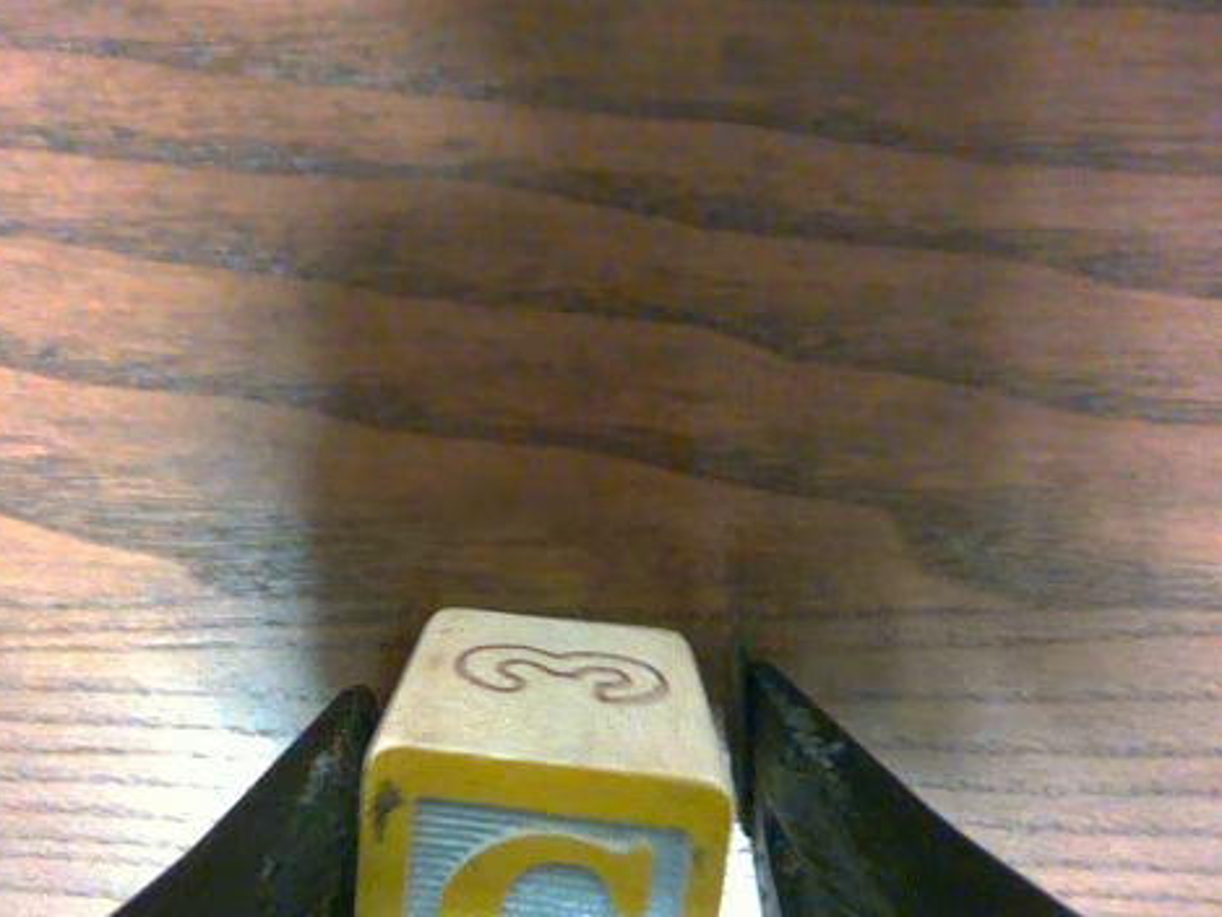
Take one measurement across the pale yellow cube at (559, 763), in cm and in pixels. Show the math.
Real size ≈ 3.1 cm
Endpoints: (368, 763), (725, 763)
Apparent size = 725 − 368 = 357 px
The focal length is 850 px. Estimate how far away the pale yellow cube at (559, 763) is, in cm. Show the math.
Depth = focal length × real size / apparent size = 850 × 3.1 / 357 = 7.4 cm
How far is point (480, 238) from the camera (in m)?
0.089
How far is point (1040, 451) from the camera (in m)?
0.090
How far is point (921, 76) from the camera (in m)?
0.084
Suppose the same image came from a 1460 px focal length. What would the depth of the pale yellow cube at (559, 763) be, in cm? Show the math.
Depth = focal length × real size / apparent size = 1460 × 3.1 / 357 = 12.7 cm
